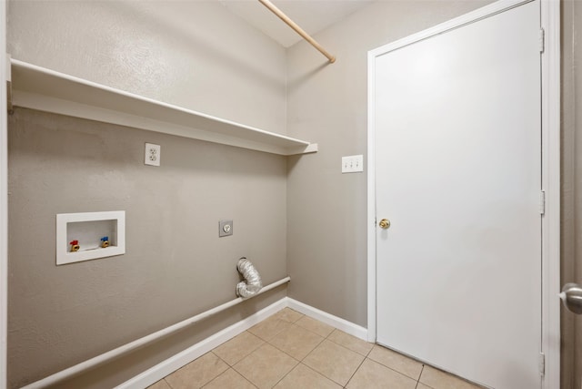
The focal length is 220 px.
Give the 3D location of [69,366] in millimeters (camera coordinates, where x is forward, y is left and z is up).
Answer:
(1038, 1032, -801)

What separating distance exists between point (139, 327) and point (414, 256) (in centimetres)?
169

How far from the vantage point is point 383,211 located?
1.57 meters

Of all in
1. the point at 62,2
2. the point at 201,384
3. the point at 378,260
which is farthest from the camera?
the point at 378,260

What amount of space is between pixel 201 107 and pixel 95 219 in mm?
905

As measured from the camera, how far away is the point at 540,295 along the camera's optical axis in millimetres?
1084

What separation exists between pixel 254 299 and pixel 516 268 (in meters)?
1.70

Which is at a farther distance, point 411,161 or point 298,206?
point 298,206

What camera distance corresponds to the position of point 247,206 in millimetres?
1825

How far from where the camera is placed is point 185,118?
1.29 meters

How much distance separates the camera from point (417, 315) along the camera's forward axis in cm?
143

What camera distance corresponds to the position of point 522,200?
1.12m

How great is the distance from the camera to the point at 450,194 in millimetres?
1317

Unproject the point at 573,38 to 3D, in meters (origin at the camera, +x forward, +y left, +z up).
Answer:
(1.00, -1.27, 0.70)

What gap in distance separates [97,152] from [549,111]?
2.20m

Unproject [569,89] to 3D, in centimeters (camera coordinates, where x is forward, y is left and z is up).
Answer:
(102, -128, 48)

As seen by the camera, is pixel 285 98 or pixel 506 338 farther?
pixel 285 98

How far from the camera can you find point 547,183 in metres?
1.05

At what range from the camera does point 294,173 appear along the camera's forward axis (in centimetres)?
209

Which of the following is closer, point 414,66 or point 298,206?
point 414,66

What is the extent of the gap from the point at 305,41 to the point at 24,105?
1.94 m

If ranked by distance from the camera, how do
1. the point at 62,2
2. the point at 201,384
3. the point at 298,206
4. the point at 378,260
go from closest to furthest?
the point at 62,2 → the point at 201,384 → the point at 378,260 → the point at 298,206

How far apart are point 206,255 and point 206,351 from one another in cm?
64
